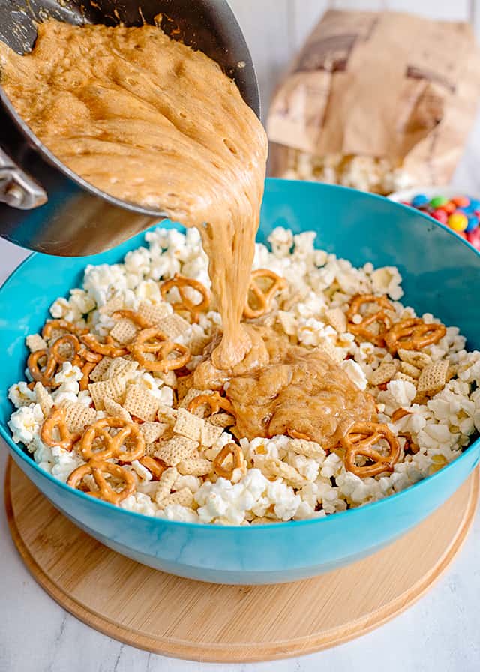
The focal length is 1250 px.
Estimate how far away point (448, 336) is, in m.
0.95
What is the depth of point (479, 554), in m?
0.88
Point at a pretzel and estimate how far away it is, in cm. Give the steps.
Location: (102, 481)
Opposite edges: (72, 472), (134, 489)
Size in pixels = √((134 − 72)² + (489 − 472)²) = 64 px
Actual size ≈ 4.2 cm
Depth = focal length × actual size / size in pixels = 1250 × 4.2 / 64 = 82.0 cm
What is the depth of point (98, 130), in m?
0.79
